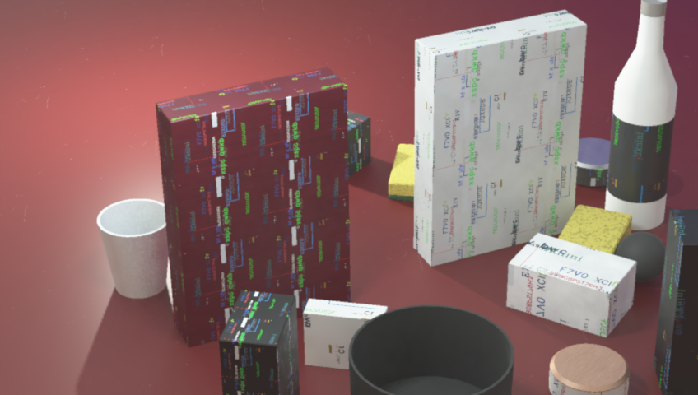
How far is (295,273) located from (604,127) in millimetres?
642

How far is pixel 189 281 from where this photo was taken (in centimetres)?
168.9

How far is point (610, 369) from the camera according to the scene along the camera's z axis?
5.336ft

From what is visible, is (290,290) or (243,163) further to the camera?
(290,290)

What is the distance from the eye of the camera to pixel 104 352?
1.726 meters

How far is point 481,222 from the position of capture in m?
1.872

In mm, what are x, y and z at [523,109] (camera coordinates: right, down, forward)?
(208, -106, 1817)

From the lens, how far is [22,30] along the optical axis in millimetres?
2519

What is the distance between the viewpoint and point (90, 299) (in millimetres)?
1819

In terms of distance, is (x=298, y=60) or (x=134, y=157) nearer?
(x=134, y=157)

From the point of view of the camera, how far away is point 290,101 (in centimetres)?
163.7

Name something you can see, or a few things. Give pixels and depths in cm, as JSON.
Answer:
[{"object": "can", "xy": [588, 371], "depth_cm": 162.3}, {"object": "cup", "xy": [136, 253], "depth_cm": 177.8}]

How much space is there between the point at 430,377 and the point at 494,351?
0.095m

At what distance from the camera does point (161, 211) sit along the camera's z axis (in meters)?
1.827

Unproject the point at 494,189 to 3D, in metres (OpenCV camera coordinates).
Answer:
(0.177, -0.010, 1.856)

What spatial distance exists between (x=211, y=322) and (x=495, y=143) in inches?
15.84

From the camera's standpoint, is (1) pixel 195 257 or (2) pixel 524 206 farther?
(2) pixel 524 206

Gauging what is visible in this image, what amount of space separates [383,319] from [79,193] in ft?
1.960
